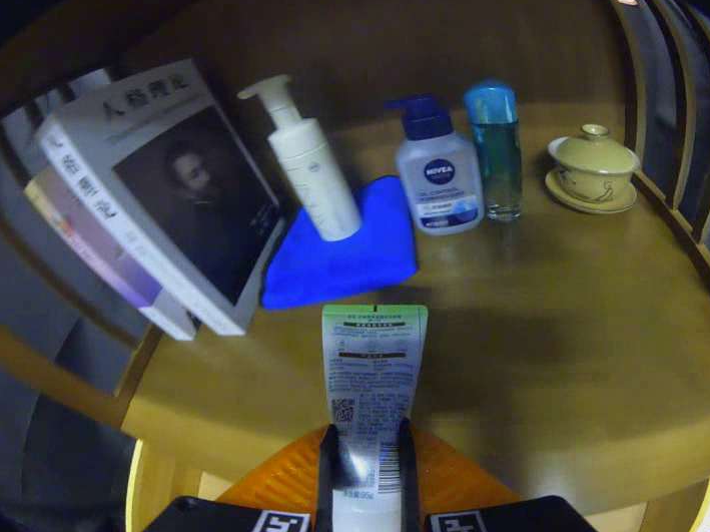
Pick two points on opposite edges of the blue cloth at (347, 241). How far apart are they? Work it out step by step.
Real size ≈ 13.0 cm
Endpoints: (271, 261), (412, 225)
Apparent size = √((412 - 271)² + (261 - 225)²) = 146 px
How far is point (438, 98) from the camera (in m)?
0.254
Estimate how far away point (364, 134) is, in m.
0.301
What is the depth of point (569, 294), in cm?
20.3
